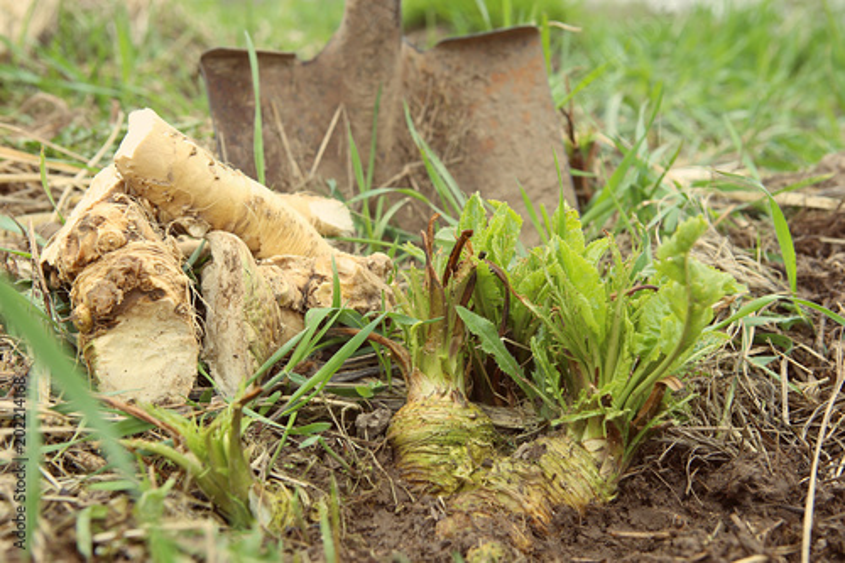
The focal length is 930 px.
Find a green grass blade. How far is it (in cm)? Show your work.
Location: (257, 114)
Endpoints: (247, 32), (261, 183)
Apparent size = √((261 − 247)² + (183 − 32)²) = 152 px
True size ≈ 8.7 cm
Distance from the camera = focal length × true size ÷ apparent size = 930 × 8.7 ÷ 152 = 53.2 cm
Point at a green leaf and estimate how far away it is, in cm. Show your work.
Location: (490, 342)
Endpoints: (460, 306), (521, 377)
Apparent size = √((521 − 460)² + (377 − 306)²) = 94 px
True size ≈ 4.0 cm
Distance from the camera = focal length × true size ÷ apparent size = 930 × 4.0 ÷ 94 = 39.6 cm
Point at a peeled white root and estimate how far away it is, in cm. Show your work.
Location: (125, 296)
Endpoints: (88, 190), (163, 401)
Apparent size = √((163 − 88)² + (401 − 190)²) = 224 px
True size ≈ 9.4 cm
Distance from the camera = focal length × true size ÷ apparent size = 930 × 9.4 ÷ 224 = 39.0 cm
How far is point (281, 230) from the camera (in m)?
0.474
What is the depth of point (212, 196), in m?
0.440
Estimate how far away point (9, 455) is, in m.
0.348
